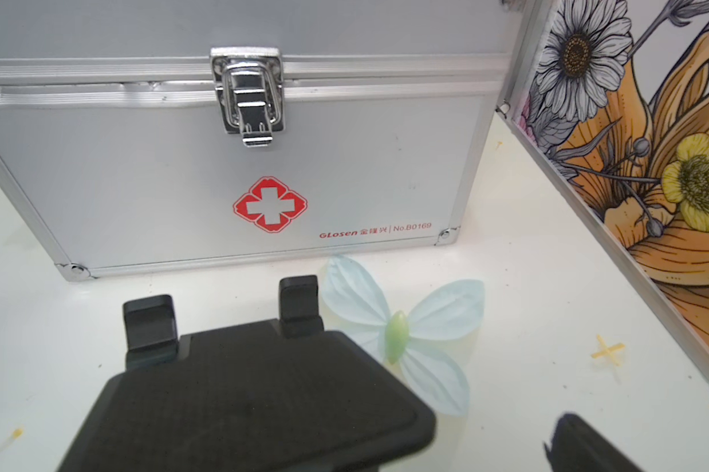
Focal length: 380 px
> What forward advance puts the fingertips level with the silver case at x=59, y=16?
97 mm in the pointing direction.
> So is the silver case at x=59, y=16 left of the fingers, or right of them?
The answer is left.
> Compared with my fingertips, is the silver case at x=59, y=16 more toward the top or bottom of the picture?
The silver case at x=59, y=16 is nearer the top of the picture than the fingertips.
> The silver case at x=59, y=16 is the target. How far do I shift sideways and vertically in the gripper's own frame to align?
Go 117 mm left and 84 mm up.
